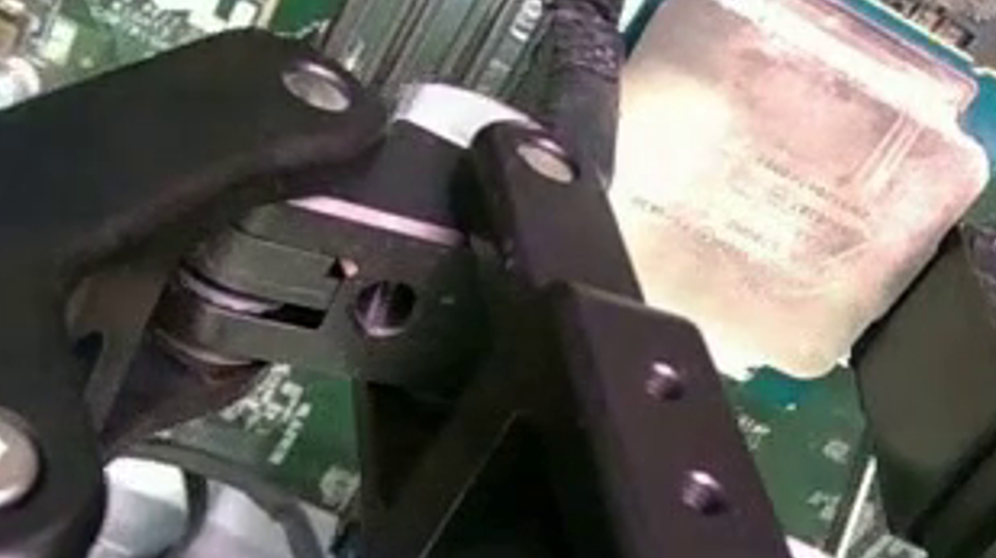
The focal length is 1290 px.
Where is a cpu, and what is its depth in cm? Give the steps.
Position in the image: (778, 143)
Opposite edges: (623, 78), (927, 260)
Size in pixels = √((927 − 623)² + (260 − 78)²) = 354 px
Actual size ≈ 4.1 cm
Distance = focal length × actual size / size in pixels = 1290 × 4.1 / 354 = 14.9 cm
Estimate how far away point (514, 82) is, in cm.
20.1
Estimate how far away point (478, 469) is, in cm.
9.0
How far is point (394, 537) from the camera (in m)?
0.099
